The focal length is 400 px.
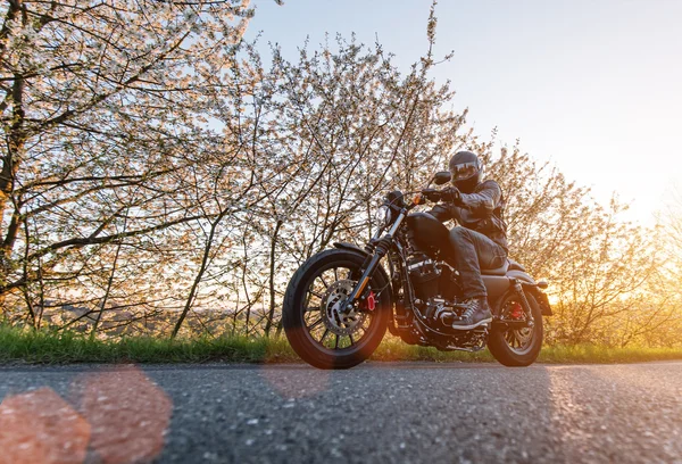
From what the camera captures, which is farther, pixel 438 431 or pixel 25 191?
pixel 25 191

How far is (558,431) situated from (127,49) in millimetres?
7653

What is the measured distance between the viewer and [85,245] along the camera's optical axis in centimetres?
716

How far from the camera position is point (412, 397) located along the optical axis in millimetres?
1937

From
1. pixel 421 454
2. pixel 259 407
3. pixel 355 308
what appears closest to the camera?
pixel 421 454

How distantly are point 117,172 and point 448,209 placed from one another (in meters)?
5.80

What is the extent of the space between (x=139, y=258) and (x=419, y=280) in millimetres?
5712

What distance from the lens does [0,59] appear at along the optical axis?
6.34 m

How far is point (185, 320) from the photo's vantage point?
7414 mm

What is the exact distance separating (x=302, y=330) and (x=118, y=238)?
5.29m

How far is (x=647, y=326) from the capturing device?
12336mm

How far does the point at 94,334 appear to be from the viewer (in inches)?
170

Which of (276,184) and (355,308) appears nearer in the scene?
(355,308)

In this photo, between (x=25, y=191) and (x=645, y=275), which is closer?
(x=25, y=191)

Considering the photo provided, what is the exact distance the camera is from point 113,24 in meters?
6.82

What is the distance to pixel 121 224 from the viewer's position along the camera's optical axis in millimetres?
7094

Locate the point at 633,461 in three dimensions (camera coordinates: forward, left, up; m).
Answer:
(1.22, -0.88, -0.69)

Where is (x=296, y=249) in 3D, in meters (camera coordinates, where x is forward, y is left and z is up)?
(7.57, 0.84, -0.33)

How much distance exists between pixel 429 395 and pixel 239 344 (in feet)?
9.27

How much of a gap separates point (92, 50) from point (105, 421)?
7.17m

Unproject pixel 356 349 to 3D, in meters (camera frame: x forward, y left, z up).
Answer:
(3.40, -0.13, -0.99)

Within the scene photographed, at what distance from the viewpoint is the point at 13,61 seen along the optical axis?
644 cm

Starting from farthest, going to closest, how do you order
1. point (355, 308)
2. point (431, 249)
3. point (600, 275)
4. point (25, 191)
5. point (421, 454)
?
point (600, 275)
point (25, 191)
point (431, 249)
point (355, 308)
point (421, 454)
